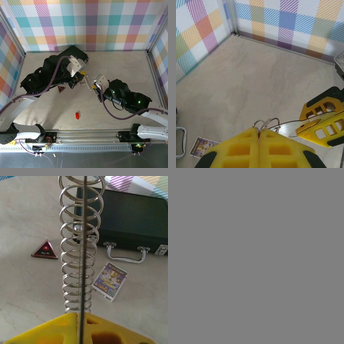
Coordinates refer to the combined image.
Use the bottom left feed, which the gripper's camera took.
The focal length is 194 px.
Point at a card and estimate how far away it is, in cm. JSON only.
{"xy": [110, 278], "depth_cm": 46.4}
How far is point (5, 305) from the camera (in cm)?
40.7
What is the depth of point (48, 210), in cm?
61.8
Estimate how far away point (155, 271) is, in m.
0.517
